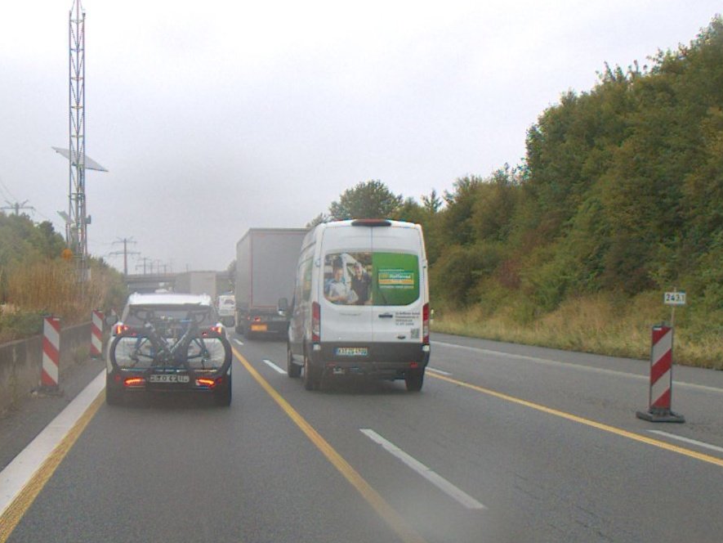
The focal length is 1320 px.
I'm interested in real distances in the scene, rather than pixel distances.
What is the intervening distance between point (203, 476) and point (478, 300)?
6799 cm

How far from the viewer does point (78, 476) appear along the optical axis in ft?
36.7

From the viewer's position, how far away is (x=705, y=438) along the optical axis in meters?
15.3

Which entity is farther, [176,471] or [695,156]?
[695,156]

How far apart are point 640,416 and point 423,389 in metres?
5.14

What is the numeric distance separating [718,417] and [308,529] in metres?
10.7

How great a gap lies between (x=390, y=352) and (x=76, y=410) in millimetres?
5789

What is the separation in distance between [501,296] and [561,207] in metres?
5.82

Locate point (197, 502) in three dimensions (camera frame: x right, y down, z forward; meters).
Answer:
(-1.23, 1.66, 9.84)

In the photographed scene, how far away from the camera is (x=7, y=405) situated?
17038 millimetres

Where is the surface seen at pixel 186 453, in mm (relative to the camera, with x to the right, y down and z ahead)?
(-1719, 1713, 12905)

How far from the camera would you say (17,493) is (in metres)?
10.1

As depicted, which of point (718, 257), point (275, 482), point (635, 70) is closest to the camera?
point (275, 482)

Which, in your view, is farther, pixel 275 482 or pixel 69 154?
pixel 69 154

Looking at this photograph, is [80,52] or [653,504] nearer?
[653,504]

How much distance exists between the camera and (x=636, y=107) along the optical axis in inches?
2650

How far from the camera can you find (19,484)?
10.7 metres

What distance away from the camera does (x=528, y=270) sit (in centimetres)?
7073

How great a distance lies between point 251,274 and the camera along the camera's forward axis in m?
47.4

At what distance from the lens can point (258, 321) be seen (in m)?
47.9

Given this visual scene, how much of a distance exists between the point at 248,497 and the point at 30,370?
11466 mm

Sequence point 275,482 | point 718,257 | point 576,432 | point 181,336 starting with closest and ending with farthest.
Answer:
point 275,482 < point 576,432 < point 181,336 < point 718,257

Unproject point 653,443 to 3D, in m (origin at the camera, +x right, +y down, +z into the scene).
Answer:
(3.15, 1.79, 14.83)
